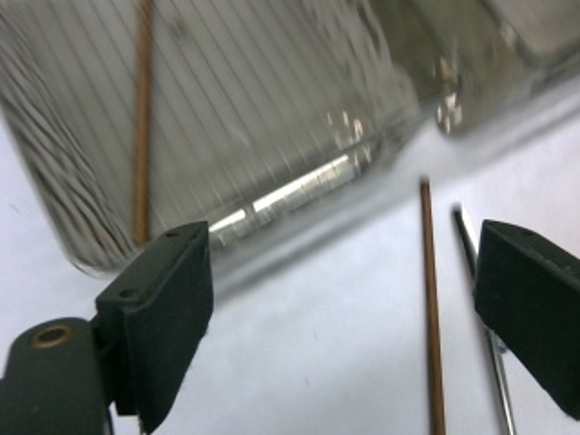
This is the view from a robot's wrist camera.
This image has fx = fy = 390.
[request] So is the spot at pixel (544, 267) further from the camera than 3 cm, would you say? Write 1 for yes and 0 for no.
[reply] 1
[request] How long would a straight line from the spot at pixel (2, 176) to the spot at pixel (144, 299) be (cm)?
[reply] 18.5 cm
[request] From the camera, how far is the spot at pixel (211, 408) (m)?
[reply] 0.185 m
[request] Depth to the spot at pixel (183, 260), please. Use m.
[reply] 0.082 m
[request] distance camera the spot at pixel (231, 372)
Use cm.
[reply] 19.0 cm
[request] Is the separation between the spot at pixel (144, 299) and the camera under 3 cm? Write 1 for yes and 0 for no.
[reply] 0
